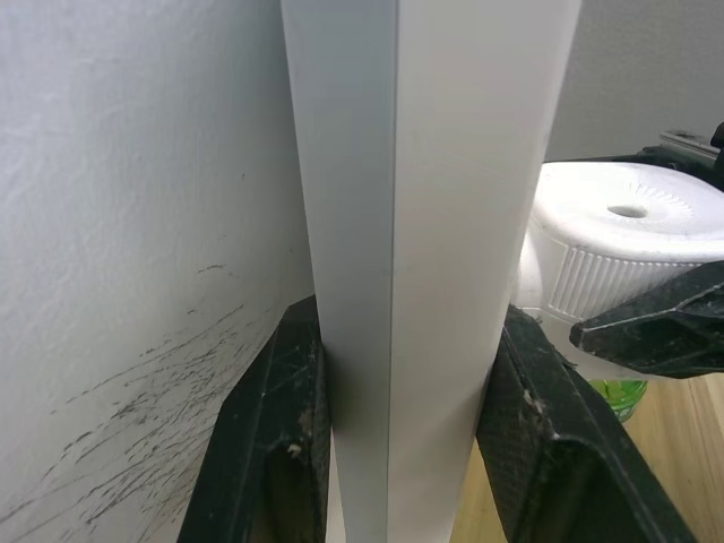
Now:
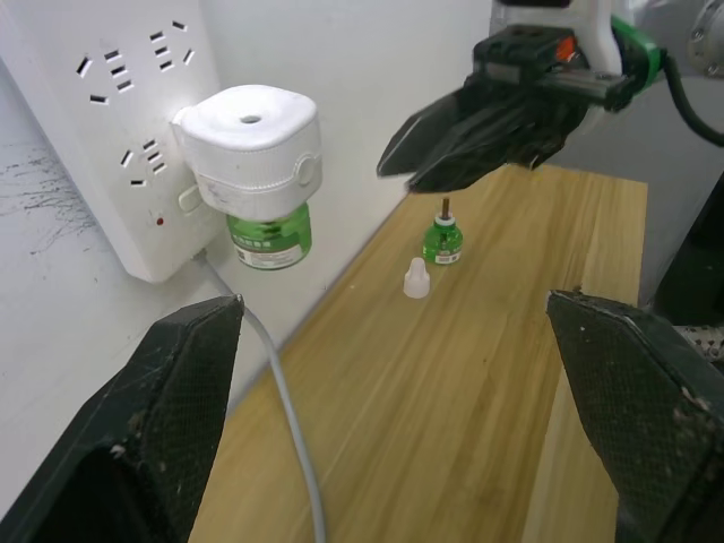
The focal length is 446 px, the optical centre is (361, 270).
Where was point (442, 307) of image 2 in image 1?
hidden
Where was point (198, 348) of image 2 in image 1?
on the gripper
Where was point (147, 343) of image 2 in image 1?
on the gripper
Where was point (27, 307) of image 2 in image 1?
out of view
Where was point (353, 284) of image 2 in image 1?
hidden
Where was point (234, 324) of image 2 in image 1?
on the gripper
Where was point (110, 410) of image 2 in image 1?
on the gripper
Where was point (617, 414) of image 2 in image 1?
on the gripper
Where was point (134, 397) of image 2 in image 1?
on the gripper
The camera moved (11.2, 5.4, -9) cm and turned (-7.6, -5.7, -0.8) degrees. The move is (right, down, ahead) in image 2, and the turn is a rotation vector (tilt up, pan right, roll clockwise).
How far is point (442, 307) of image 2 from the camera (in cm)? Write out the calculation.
Match in image 1: hidden, so can't triangulate
Depth ≈ 46.5 cm
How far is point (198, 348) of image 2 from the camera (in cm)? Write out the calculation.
Match in image 1: it moves with the camera, so can't triangulate
Depth ≈ 7.6 cm
